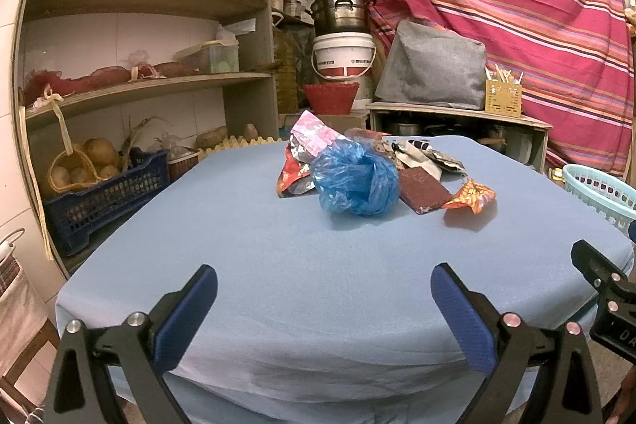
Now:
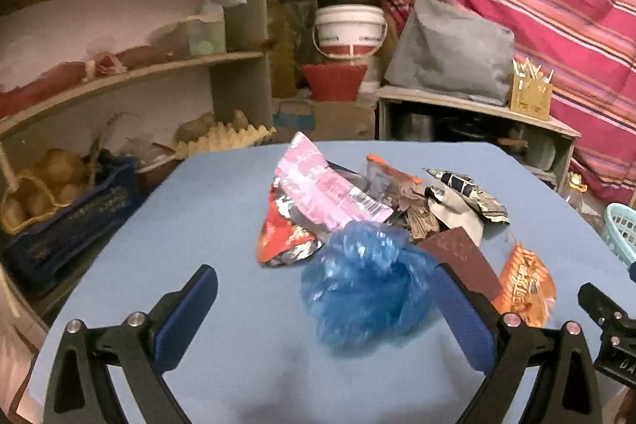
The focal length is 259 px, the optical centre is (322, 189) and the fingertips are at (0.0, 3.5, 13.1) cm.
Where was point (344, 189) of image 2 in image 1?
[335, 136]
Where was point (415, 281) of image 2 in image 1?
[380, 173]
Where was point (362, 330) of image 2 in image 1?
[347, 198]
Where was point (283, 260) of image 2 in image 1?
[296, 192]
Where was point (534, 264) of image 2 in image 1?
[482, 189]
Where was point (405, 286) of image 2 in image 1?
[371, 170]
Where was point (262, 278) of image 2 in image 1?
[280, 203]
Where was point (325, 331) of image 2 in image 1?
[323, 199]
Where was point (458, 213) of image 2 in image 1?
[419, 161]
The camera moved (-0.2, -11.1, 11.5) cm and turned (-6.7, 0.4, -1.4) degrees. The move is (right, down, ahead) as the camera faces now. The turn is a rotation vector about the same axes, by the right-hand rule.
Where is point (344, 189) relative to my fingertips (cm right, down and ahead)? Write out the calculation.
Match in image 1: (335, 136)
Lens distortion: small
With the camera's turn undone = (335, 136) rotated by (6.7, -0.4, 1.4) degrees = (335, 104)
Disparity in y = 104 - 189 = -85 px
Pixels from centre = 104 - 189 = -85 px
Depth = (focal length * move down - pixels from centre * move ahead) / disparity = (259 * (-11.1) - (-85) * 11.5) / (-85) = (-2874.9 - (-977.5)) / (-85) = -1897.4 / (-85) = 22.3 cm
Right of the camera = (x - centre x) * depth / focal length = (344 - 322) * 22.3 / 259 = 1.9 cm
Down from the camera = (y - centre y) * depth / focal length = (189 - 189) * 22.3 / 259 = 0.0 cm
Offset = (right, down, depth) - fingertips = (1.9, 0.0, 22.3) - (0.0, 3.5, 13.1) = (1.9, -3.5, 9.2) cm
If I closed now, would that point be between the fingertips? no
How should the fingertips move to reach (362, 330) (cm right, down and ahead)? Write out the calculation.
Match in image 1: (347, 198)
Lens distortion: too large to triangulate
Depth ~ 14.8 cm
Right of the camera ~ 2.6 cm
Down from the camera ~ 9.1 cm
Offset = (right, down, depth) - fingertips = (2.6, 9.1, 14.8) - (0.0, 3.5, 13.1) = (2.6, 5.6, 1.7) cm
If I closed now, would that point be between the fingertips? no
